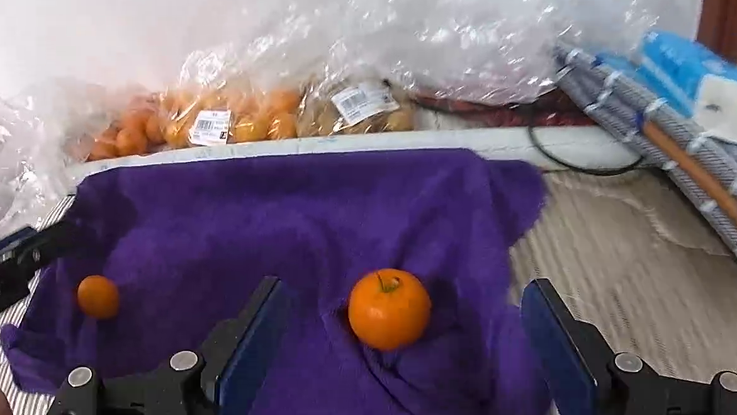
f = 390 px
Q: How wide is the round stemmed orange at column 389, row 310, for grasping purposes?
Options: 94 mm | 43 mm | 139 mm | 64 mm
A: 43 mm
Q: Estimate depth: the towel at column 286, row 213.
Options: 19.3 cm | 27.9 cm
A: 27.9 cm
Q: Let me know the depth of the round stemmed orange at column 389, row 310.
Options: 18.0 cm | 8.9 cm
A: 18.0 cm
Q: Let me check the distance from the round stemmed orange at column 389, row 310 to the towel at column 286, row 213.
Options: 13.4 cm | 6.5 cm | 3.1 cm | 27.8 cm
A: 13.4 cm
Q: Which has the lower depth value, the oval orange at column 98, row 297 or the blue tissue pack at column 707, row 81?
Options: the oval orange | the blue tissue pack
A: the oval orange
